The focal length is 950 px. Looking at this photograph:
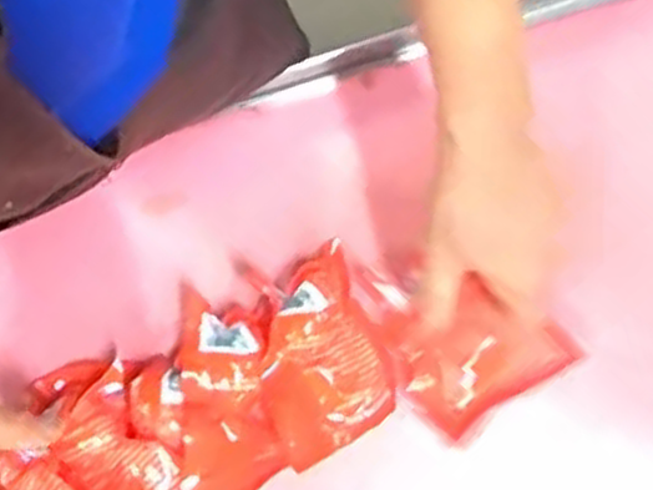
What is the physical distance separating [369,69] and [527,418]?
251 mm

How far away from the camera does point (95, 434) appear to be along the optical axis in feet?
1.834

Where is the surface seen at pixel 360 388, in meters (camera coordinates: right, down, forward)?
(0.021, 0.088, 0.596)

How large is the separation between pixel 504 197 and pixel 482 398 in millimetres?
137

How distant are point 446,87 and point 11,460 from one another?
31.5 centimetres

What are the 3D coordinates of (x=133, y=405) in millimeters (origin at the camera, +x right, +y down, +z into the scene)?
(-113, 94, 564)

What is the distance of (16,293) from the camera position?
0.615 metres

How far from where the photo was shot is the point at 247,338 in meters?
0.567

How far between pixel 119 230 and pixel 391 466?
0.769 feet

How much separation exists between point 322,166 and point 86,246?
16.2 cm

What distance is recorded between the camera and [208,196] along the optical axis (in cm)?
63.4

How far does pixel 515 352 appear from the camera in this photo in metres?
0.574

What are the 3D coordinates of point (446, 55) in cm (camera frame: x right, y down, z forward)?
(5.6, -8.9, 44.3)

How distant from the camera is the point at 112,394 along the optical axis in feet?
1.886

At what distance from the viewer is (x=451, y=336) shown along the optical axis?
585mm

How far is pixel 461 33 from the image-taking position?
0.436m

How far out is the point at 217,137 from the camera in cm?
64.6
